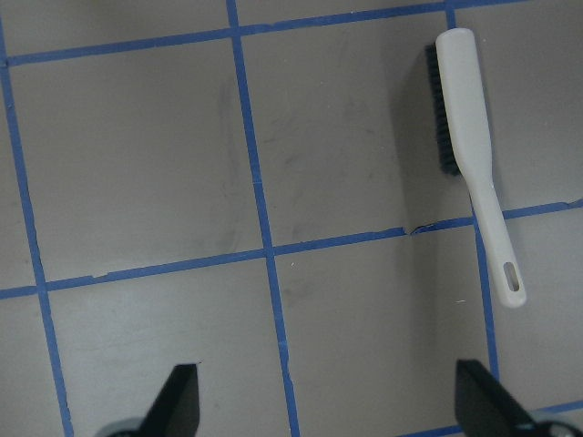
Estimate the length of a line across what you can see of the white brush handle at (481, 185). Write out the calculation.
True size ≈ 27.6 cm
Edge pixels: (450, 30), (506, 306)
Size in pixels = √((506 - 450)² + (306 - 30)²) = 282 px
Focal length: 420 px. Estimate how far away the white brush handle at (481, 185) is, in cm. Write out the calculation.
Depth = focal length × true size / size in pixels = 420 × 27.6 / 282 = 41.1 cm
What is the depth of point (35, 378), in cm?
45.5
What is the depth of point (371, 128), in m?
0.468
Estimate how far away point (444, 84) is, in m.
0.427
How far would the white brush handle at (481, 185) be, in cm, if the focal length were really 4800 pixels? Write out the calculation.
Depth = focal length × true size / size in pixels = 4800 × 27.6 / 282 = 469.8 cm
